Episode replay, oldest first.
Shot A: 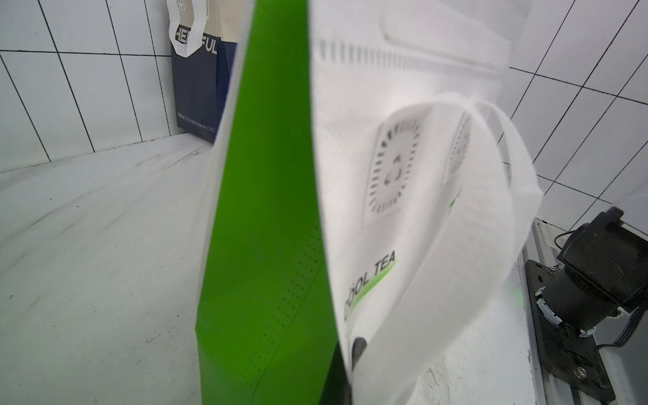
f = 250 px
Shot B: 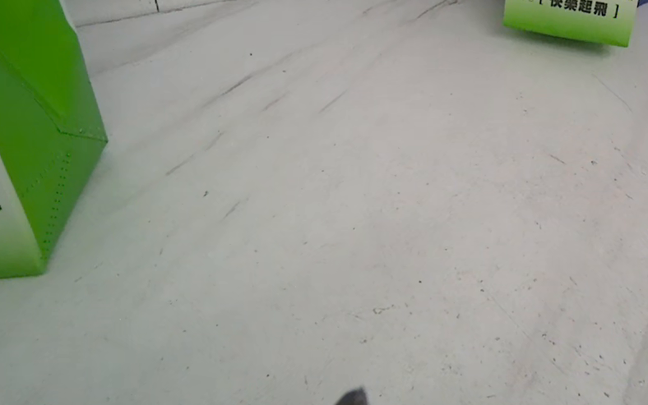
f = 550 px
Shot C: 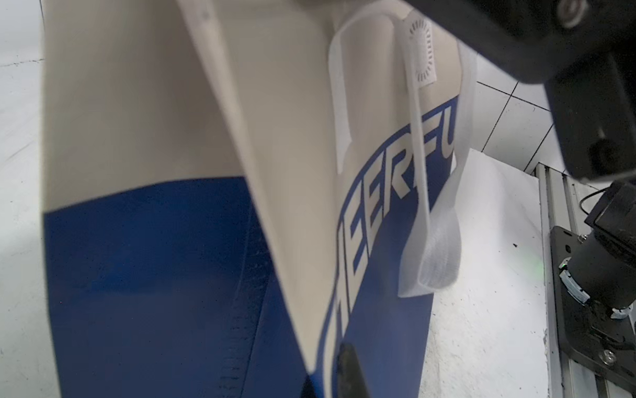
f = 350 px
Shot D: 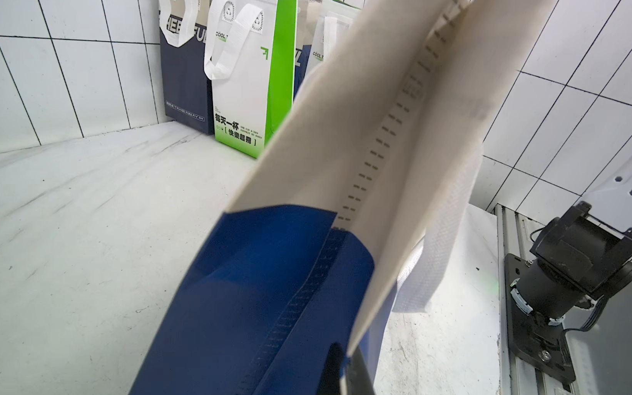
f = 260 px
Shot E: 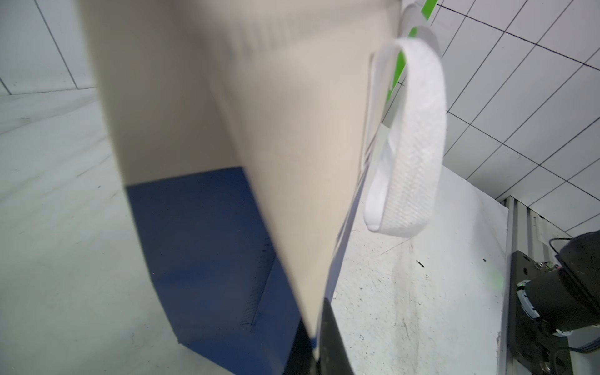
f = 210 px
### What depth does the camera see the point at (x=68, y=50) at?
353 millimeters

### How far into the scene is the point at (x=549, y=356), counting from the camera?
265 millimeters

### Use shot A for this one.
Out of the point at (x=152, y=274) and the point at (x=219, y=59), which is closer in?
the point at (x=152, y=274)

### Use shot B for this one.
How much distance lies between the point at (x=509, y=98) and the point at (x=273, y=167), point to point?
185 millimeters

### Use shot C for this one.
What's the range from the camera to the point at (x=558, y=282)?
383 millimeters

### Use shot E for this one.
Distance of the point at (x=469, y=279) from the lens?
318 millimeters

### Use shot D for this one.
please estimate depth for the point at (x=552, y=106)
467 millimeters

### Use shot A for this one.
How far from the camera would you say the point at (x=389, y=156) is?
67 millimeters

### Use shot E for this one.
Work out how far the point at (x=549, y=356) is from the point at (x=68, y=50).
826 millimeters

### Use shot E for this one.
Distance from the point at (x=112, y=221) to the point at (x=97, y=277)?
58 millimeters

